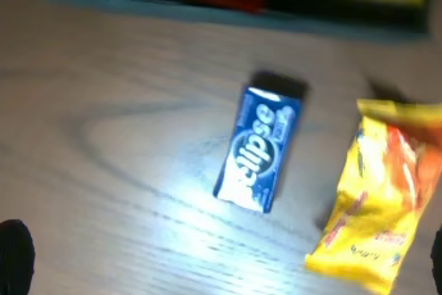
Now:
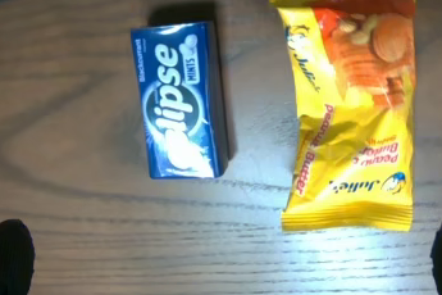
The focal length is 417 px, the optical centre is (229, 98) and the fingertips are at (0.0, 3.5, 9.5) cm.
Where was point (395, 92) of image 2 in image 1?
[420, 199]
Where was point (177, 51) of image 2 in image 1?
[274, 114]
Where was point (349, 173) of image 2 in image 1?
[367, 244]
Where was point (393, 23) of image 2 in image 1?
[434, 153]
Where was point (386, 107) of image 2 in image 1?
[410, 207]
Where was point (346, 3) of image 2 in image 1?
[407, 126]
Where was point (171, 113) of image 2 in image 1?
[251, 156]
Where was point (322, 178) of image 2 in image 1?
[347, 241]
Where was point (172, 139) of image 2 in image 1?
[244, 174]
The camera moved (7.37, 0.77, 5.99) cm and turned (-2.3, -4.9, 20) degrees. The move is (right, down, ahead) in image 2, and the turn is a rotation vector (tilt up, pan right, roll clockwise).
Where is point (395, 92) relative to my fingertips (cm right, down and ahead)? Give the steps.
Match in image 1: (420, 199)
Lens distortion: small
Without the rotation = (420, 199) rotated by (2.3, 4.9, -20) degrees = (485, 106)
Shift in x = 485 - 395 = 90 px
Pixels from centre = 485 - 229 = 256 px
Depth = (focal length × move right - pixels from centre × move ahead) / shift = (417 × 7.37 - 256 × 5.99) / 90 = (3073.29 - 1533.44) / 90 = 1539.85 / 90 = 17.1 cm
Right of the camera = (x - centre x) × depth / focal length = (395 - 229) × 17.1 / 417 = 6.8 cm
Down from the camera = (y - centre y) × depth / focal length = (92 - 98) × 17.1 / 417 = -0.2 cm
Offset = (right, down, depth) - fingertips = (6.8, -0.2, 17.1) - (0.0, 3.5, 9.5) = (6.8, -3.7, 7.6) cm
Between the fingers? no
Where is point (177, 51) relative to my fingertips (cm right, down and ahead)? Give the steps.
Match in image 1: (274, 114)
Lens distortion: small
Without the rotation = (274, 114) rotated by (2.3, 4.9, -20) degrees = (310, 75)
Shift in x = 310 - 177 = 133 px
Pixels from centre = 310 - 229 = 81 px
Depth = (focal length × move right - pixels from centre × move ahead) / shift = (417 × 7.37 - 81 × 5.99) / 133 = (3073.29 - 485.19) / 133 = 2588.1 / 133 = 19.5 cm
Right of the camera = (x - centre x) × depth / focal length = (177 - 229) × 19.5 / 417 = -2.4 cm
Down from the camera = (y - centre y) × depth / focal length = (51 - 98) × 19.5 / 417 = -2.2 cm
Offset = (right, down, depth) - fingertips = (-2.4, -2.2, 19.5) - (0.0, 3.5, 9.5) = (-2.4, -5.7, 10.0) cm
Between the fingers? no
